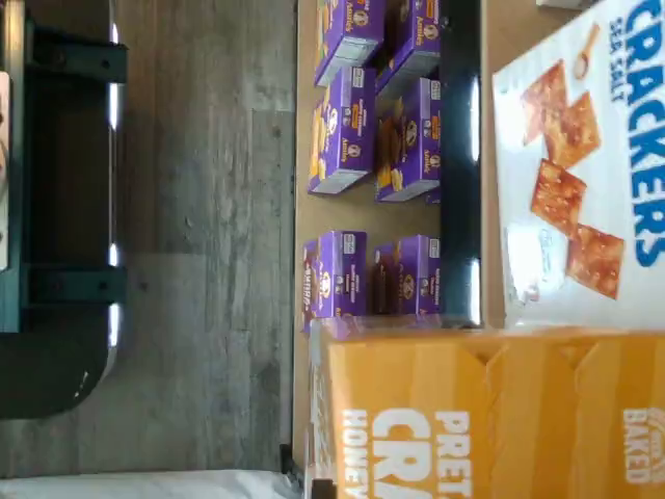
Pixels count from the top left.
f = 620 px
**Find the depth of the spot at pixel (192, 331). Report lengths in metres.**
roughly 1.020 metres

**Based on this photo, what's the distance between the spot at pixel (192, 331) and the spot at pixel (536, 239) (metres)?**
roughly 0.787 metres

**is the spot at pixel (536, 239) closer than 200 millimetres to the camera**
no

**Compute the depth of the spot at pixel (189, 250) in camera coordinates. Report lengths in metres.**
roughly 1.028 metres

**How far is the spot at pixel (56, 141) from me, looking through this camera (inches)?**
roughly 26.7 inches

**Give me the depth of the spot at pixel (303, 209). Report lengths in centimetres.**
roughly 100.3 centimetres

